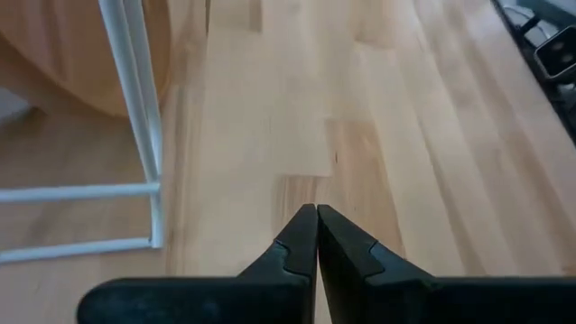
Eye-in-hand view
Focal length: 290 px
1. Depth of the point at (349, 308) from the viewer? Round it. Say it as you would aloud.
seven centimetres
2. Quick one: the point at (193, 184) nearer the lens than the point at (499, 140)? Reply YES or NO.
YES
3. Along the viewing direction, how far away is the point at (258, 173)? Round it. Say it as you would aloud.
eighteen centimetres
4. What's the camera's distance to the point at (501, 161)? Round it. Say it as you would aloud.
twenty-five centimetres
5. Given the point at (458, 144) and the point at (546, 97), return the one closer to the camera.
the point at (458, 144)
